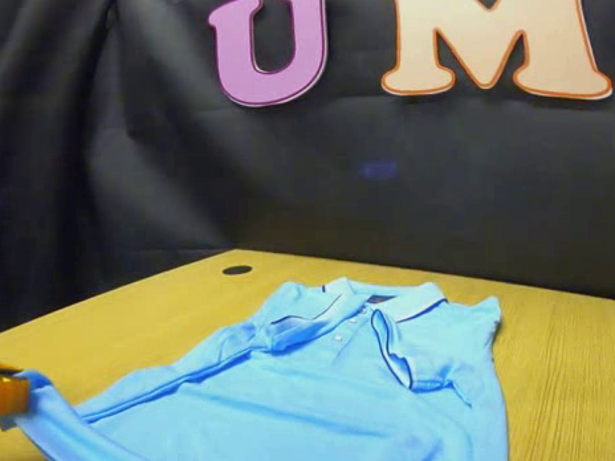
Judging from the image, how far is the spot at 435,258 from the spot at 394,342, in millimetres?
330 millimetres
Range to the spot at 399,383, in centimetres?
34.1 centimetres
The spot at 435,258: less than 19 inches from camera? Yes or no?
no
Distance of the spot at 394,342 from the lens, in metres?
0.416 metres
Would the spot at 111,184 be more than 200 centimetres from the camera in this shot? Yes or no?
no
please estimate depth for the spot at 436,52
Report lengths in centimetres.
63.3 centimetres
